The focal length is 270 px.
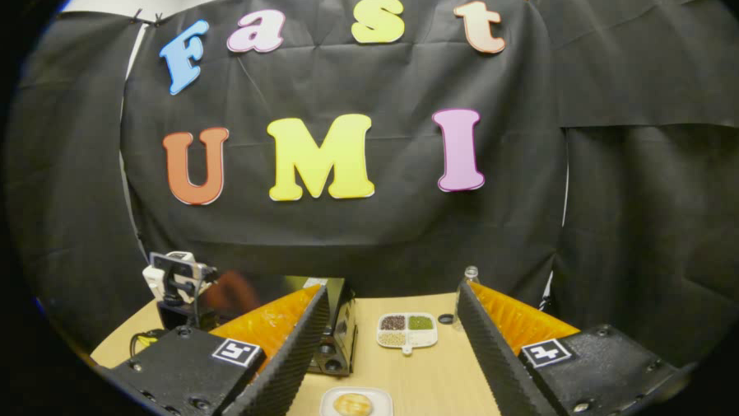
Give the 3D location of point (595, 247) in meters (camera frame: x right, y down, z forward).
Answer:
(0.768, 0.187, 0.648)

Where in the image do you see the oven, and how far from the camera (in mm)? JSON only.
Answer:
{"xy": [336, 328], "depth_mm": 446}

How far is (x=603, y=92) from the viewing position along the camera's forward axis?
19.90 inches

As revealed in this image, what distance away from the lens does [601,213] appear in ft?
2.019

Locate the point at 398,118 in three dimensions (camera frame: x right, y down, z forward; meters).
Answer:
(0.094, -0.335, 0.820)

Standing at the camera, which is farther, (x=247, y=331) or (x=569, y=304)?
(x=569, y=304)

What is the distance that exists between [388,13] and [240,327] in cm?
112.5

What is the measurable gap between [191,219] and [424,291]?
90.8 centimetres

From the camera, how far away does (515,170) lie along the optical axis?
32.75 inches

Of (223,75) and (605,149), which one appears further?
(223,75)

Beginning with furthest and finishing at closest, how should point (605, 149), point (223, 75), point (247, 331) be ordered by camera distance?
1. point (223, 75)
2. point (605, 149)
3. point (247, 331)

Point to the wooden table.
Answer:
(433, 390)

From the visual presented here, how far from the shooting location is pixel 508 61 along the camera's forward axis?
2.470 ft

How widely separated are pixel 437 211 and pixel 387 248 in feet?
0.707

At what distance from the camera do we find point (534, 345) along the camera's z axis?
0.232 ft

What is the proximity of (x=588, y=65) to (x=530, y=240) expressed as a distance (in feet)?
2.590

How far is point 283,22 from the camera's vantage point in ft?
2.409

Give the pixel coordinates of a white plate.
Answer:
[355, 406]

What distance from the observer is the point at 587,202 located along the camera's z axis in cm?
68.2

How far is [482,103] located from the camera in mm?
789
